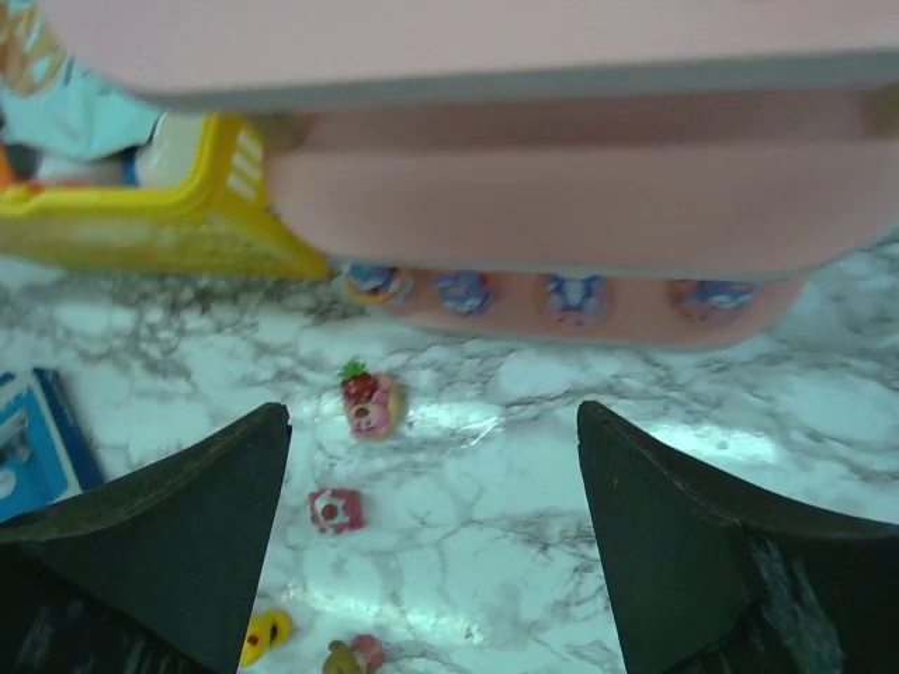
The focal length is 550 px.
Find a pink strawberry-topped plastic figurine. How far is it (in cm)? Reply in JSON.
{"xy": [372, 399], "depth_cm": 48.8}
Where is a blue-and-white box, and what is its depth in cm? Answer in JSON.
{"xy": [48, 464], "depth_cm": 56.6}
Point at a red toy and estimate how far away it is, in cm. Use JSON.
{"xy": [335, 509], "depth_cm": 45.6}
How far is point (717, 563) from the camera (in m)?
0.070
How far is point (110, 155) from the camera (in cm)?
50.9
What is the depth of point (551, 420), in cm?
48.4
